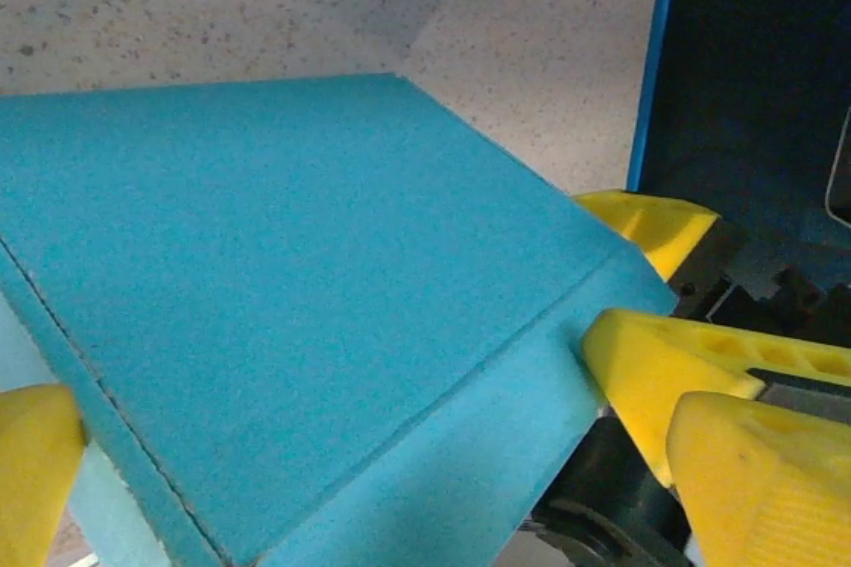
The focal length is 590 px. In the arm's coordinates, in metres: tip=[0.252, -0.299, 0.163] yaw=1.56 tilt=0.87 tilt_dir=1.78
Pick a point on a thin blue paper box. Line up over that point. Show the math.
Thin blue paper box: pixel (309, 303)
Where the gripper would land: (253, 352)
Error right in the image ~ 0.021 m
Error up in the image ~ 0.000 m
Image right, in the arm's axes = (cos(yaw), sin(yaw)) = (cos(1.56), sin(1.56)) = (0.011, 1.000)
Image up, in the arm's axes = (-sin(yaw), cos(yaw)) = (-1.000, 0.011)
Move = error right * image right + error up * image up = 0.021 * (0.011, 1.000) + 0.000 * (-1.000, 0.011) = (0.000, 0.021) m
Target = tip + move = (0.252, -0.299) + (0.000, 0.021) = (0.252, -0.278) m
Length of the move = sqrt(0.000**2 + 0.021**2) = 0.021 m
Lined up before the move (within 0.02 m)? 0.021 >= 0.02, so no
